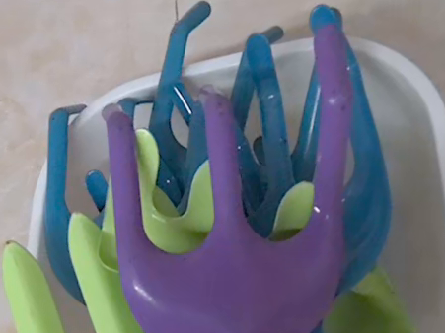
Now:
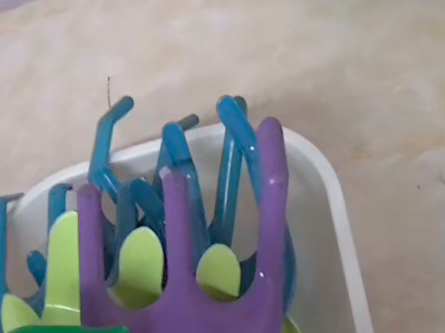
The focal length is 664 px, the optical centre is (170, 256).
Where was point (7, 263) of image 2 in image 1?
[66, 181]
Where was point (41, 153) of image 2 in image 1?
[101, 61]
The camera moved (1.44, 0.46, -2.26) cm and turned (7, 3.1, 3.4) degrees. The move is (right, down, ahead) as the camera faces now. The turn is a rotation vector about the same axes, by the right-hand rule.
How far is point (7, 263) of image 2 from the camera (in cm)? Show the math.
Match in image 1: (66, 181)
Lens distortion: small, but non-square pixels can throw off triangulation
Depth ≈ 30.8 cm
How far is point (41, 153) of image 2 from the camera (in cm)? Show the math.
Match in image 1: (101, 61)
Lens distortion: small, but non-square pixels can throw off triangulation
Depth ≈ 41.9 cm
